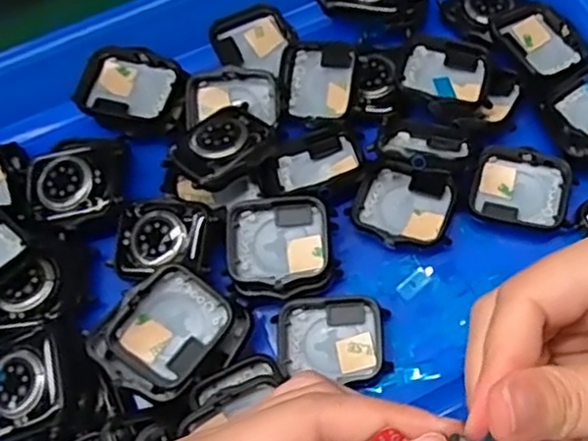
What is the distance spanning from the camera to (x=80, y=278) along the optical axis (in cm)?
30.5

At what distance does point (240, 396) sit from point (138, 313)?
5.3cm

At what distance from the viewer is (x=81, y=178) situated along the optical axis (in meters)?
0.312

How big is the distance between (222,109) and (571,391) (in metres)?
0.219

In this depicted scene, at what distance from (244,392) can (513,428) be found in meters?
0.128

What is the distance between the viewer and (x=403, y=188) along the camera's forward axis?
1.006ft

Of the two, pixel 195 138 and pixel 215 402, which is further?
pixel 195 138

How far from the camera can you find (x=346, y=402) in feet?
0.597

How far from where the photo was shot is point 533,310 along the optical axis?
18.1 centimetres

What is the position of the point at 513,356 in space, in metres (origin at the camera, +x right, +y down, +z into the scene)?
(0.059, 0.036, 0.176)

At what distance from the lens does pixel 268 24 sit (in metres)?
0.360

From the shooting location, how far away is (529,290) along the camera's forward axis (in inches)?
7.25

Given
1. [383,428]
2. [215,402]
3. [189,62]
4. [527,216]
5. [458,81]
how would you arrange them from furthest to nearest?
[189,62], [458,81], [527,216], [215,402], [383,428]

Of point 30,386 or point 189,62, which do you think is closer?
point 30,386

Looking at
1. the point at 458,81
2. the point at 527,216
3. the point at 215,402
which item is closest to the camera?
the point at 215,402

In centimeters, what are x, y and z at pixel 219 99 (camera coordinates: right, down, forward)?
(-3.3, -5.5, 33.8)

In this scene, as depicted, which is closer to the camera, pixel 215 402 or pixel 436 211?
pixel 215 402

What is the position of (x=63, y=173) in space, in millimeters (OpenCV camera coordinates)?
(-96, -19, 317)

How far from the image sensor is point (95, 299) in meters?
0.303

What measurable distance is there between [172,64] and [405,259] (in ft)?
0.473

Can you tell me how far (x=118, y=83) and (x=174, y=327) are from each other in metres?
0.129

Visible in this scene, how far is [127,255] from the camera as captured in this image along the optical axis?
12.08 inches

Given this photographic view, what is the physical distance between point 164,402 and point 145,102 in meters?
0.143
